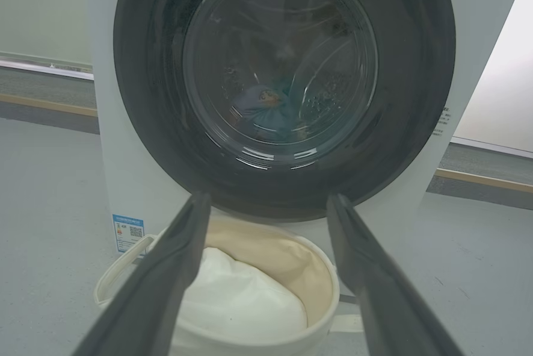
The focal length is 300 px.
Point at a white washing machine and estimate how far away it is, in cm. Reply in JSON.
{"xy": [220, 120], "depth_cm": 53.4}
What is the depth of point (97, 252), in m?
0.712
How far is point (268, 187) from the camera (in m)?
0.513
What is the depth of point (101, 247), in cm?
72.8
